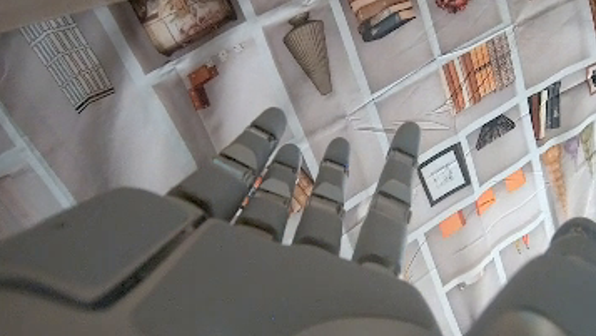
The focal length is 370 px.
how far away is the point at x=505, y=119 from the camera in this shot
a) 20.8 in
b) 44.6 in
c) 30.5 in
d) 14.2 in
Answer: c
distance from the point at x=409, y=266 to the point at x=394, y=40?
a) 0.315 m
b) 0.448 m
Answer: b
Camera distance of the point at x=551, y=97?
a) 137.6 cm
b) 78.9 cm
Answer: b
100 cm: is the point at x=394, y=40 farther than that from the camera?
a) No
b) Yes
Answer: a
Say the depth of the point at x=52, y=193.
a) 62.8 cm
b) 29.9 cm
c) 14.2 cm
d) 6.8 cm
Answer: a
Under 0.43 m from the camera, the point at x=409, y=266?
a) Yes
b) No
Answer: b
